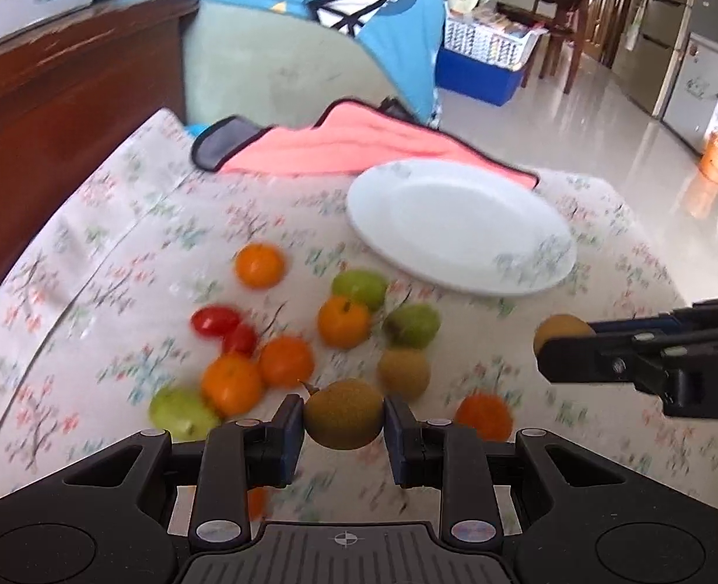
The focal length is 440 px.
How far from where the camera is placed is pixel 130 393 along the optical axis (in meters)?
0.22

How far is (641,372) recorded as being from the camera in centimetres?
12.0

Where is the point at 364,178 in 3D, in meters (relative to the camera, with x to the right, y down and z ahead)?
(0.005, -0.103, 0.390)

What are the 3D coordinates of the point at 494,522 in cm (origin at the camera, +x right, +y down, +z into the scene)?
(2.2, 3.7, 6.2)

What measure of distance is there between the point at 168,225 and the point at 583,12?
2.62 m

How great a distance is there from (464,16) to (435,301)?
173.1 centimetres

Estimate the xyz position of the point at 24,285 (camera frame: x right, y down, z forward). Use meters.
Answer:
(-0.224, -0.006, 0.229)

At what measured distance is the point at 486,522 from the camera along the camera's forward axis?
0.203 feet

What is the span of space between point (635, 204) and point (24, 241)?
1597 millimetres

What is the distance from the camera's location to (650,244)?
41.1 cm

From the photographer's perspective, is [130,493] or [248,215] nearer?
[130,493]

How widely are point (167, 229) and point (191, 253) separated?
1.80 inches

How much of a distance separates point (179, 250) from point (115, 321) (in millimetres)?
80

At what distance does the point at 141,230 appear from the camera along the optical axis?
1.076ft

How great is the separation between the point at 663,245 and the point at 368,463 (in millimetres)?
1320

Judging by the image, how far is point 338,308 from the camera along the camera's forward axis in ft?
0.82

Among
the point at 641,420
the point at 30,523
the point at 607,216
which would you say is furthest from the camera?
the point at 607,216

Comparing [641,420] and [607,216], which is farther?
[607,216]

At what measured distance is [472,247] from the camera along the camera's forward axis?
34.7 centimetres

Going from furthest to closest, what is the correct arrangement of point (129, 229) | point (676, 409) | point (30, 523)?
1. point (129, 229)
2. point (676, 409)
3. point (30, 523)

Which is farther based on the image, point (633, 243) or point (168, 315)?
point (633, 243)

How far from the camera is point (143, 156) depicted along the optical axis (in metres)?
0.37

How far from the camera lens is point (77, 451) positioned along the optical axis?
0.612 ft
